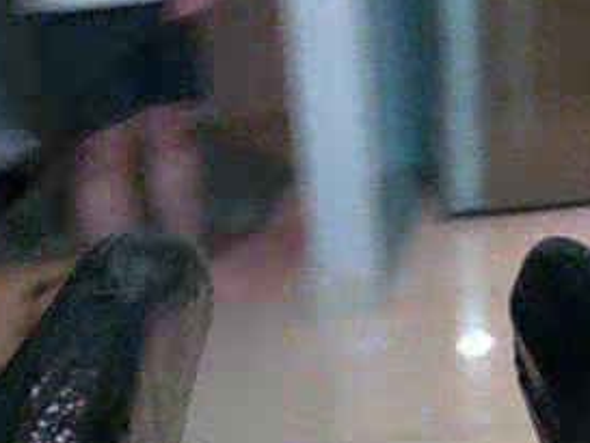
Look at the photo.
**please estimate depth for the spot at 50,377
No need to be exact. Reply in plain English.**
About 3 in.

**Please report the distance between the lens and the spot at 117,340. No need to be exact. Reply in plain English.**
That's 3 in.

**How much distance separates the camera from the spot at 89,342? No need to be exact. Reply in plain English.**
I'd estimate 3 in.

